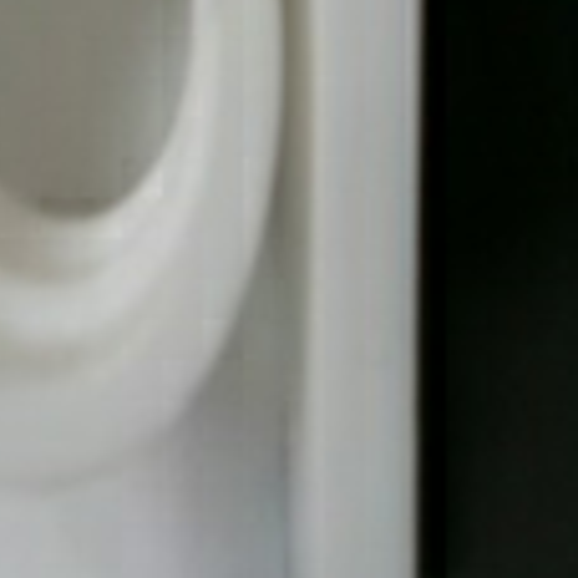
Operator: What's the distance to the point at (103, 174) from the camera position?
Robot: 0.076 metres
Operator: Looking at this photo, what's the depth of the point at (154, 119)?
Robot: 0.076 metres
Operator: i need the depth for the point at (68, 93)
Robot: 0.075 metres
